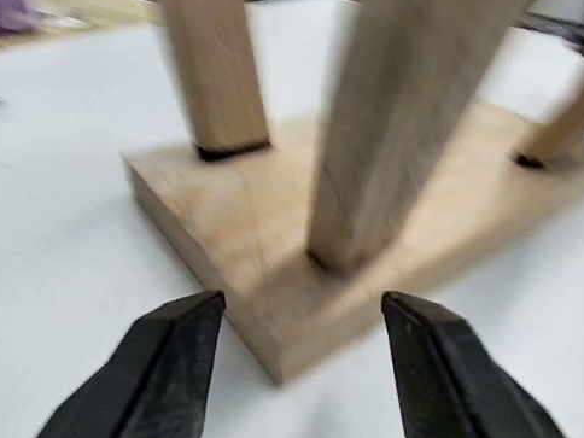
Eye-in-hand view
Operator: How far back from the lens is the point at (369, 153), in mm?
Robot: I'd estimate 95 millimetres.
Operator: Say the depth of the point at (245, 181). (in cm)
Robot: It's roughly 17.7 centimetres from the lens.
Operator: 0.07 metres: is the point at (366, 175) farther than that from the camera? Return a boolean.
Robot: True
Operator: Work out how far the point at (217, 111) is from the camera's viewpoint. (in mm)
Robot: I'd estimate 180 millimetres.
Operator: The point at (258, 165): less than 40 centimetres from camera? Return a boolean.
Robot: True
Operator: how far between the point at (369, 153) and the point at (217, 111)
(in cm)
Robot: Somewhere around 10.6 centimetres.
